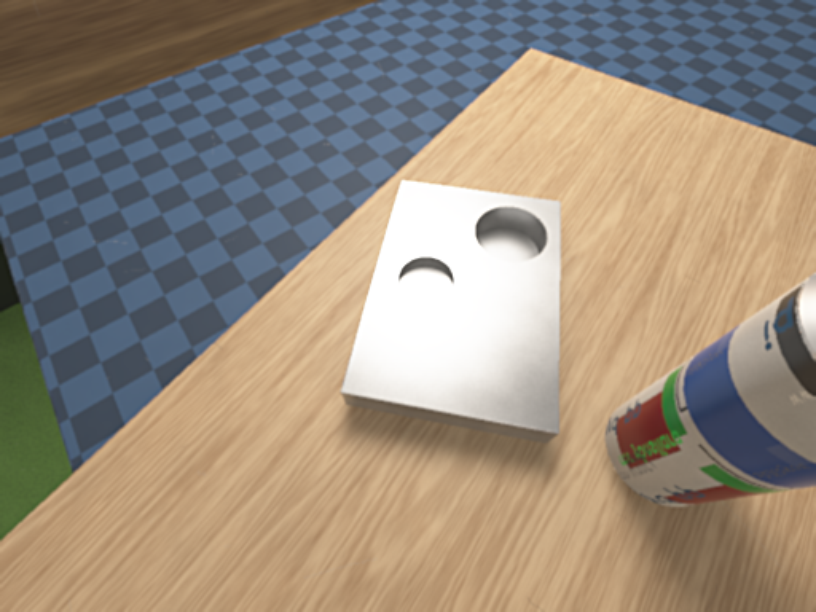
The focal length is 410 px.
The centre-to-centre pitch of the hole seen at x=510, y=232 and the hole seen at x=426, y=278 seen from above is 7 centimetres.
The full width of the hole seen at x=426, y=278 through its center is 3 centimetres.
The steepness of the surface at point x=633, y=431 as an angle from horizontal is 90°.
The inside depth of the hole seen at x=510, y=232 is 2 centimetres.
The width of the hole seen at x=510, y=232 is 5 centimetres.
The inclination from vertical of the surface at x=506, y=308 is 90°.
